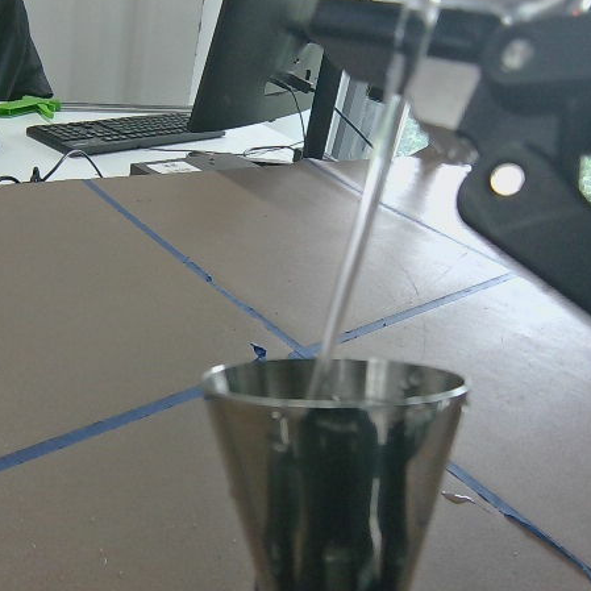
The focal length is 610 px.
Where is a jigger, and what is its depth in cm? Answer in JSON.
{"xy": [336, 473], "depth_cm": 16.8}
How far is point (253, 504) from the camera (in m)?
0.18
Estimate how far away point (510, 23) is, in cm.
13.0
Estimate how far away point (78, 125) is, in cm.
123.9
